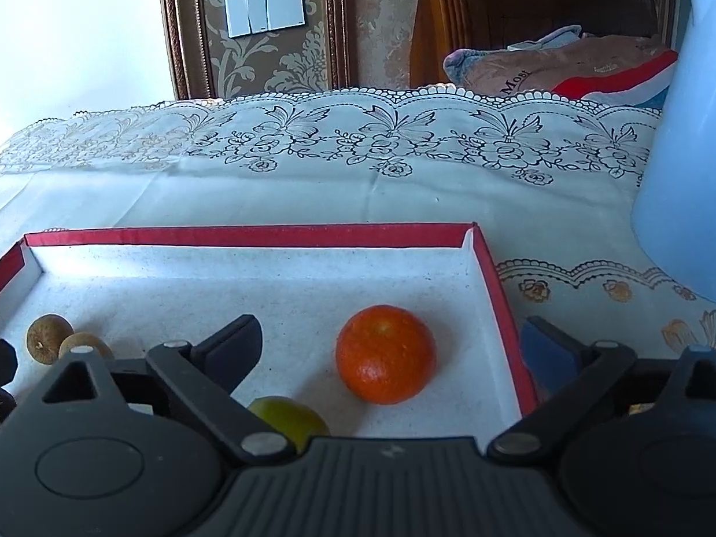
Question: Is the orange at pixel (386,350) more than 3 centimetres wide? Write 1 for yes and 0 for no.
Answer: 1

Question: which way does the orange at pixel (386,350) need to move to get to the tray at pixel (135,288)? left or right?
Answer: Left

